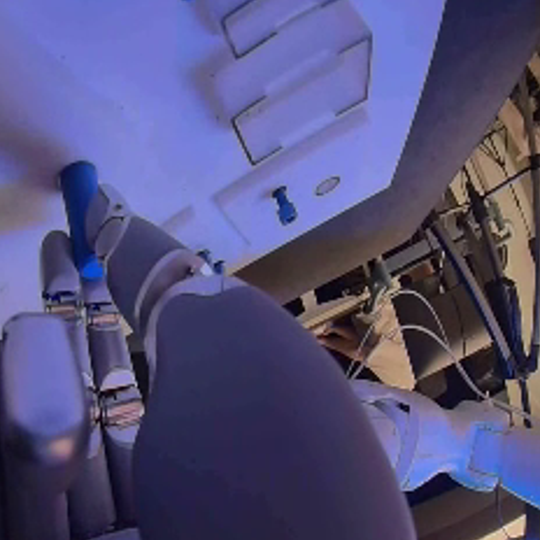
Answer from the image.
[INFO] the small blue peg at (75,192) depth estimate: 0.11 metres
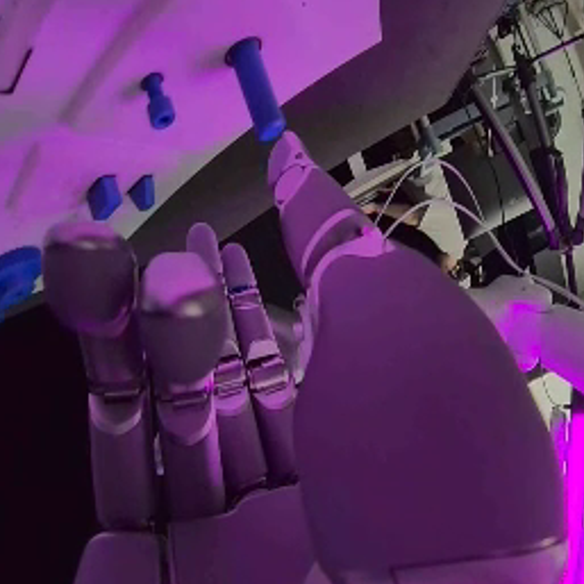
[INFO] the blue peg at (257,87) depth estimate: 0.14 metres
